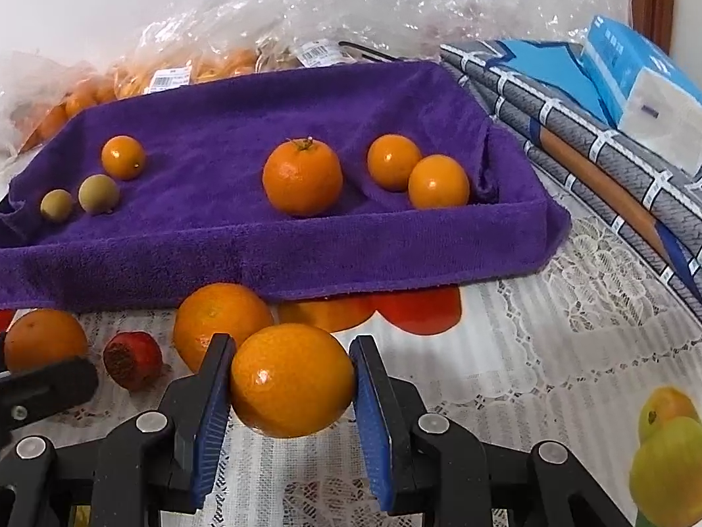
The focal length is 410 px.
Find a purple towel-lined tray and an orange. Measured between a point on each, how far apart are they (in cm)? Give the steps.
Purple towel-lined tray: at (217, 236), depth ≈ 16.6 cm
Orange: at (220, 307), depth ≈ 14.7 cm
Gap in the image plane ≈ 2.7 cm
Depth gap = 16.6 - 14.7 = 1.9 cm
Total distance = sqrt(gap in the image plane^2 + depth gap^2) = sqrt(2.7^2 + 1.9^2) = 3.3 cm
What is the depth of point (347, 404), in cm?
10.1
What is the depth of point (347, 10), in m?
0.37
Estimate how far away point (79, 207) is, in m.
0.26
